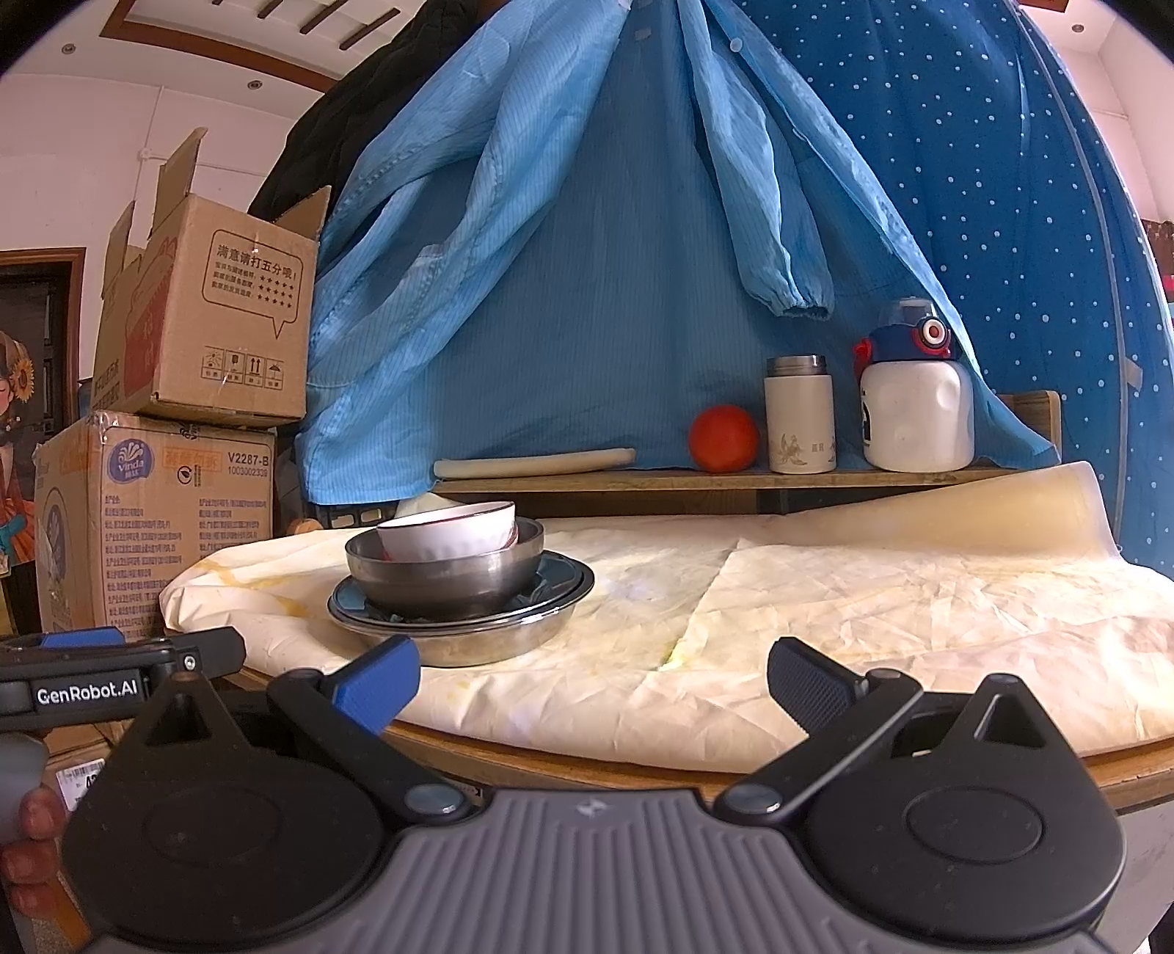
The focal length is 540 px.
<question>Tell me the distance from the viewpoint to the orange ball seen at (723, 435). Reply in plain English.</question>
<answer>Measured from the camera, the orange ball seen at (723, 435) is 51.2 cm away.</answer>
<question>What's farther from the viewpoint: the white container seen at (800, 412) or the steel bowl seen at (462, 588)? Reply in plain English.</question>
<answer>Between the white container seen at (800, 412) and the steel bowl seen at (462, 588), the more distant from the lens is the white container.</answer>
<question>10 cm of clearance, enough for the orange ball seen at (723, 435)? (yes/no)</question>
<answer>Yes</answer>
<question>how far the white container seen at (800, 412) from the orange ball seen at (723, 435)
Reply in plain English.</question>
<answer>The direct distance between the white container seen at (800, 412) and the orange ball seen at (723, 435) works out to 8.0 cm.</answer>
